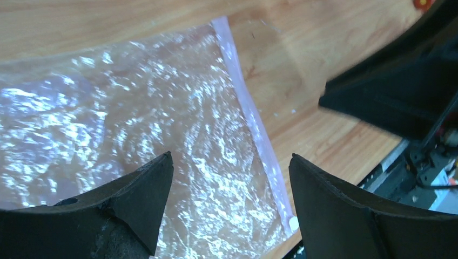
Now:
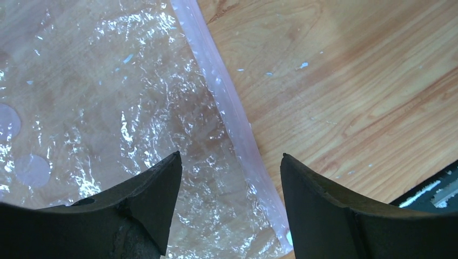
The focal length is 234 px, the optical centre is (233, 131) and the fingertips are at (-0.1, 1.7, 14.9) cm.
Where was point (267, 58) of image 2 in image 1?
[274, 105]
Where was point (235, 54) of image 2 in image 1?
[257, 100]
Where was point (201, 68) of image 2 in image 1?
[242, 106]
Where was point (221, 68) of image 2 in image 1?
[253, 107]
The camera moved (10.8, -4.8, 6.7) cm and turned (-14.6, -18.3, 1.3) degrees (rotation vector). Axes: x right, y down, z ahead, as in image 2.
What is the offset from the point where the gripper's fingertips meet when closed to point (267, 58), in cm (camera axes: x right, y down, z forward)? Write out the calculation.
In image 1: (274, 105)
Lens distortion: small
Without the rotation = (274, 105) rotated by (14.6, 18.3, -1.3) degrees = (364, 31)
Parallax in x = 364 - 267 = 97 px
Pixels from centre = 364 - 233 = 131 px
Depth = (focal length · move right - pixels from centre · move ahead) / parallax = (234 · 10.8 - 131 · 6.7) / 97 = (2527.2 - 877.7) / 97 = 1649.5 / 97 = 17.0 cm
Right of the camera = (x - centre x) · depth / focal length = (267 - 233) · 17.0 / 234 = 2.5 cm
Down from the camera = (y - centre y) · depth / focal length = (58 - 131) · 17.0 / 234 = -5.3 cm
Offset = (right, down, depth) - fingertips = (2.5, -5.3, 17.0) - (-0.1, 1.7, 14.9) = (2.6, -7.0, 2.1) cm
Between the fingers? no
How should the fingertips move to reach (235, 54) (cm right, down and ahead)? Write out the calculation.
In image 1: (257, 100)
Lens distortion: small
Without the rotation = (257, 100) rotated by (14.6, 18.3, -1.3) degrees = (342, 27)
Parallax in x = 342 - 235 = 107 px
Pixels from centre = 342 - 233 = 109 px
Depth = (focal length · move right - pixels from centre · move ahead) / parallax = (234 · 10.8 - 109 · 6.7) / 107 = (2527.2 - 730.3) / 107 = 1796.9 / 107 = 16.8 cm
Right of the camera = (x - centre x) · depth / focal length = (235 - 233) · 16.8 / 234 = 0.1 cm
Down from the camera = (y - centre y) · depth / focal length = (54 - 131) · 16.8 / 234 = -5.5 cm
Offset = (right, down, depth) - fingertips = (0.1, -5.5, 16.8) - (-0.1, 1.7, 14.9) = (0.2, -7.2, 1.9) cm
Between the fingers? no
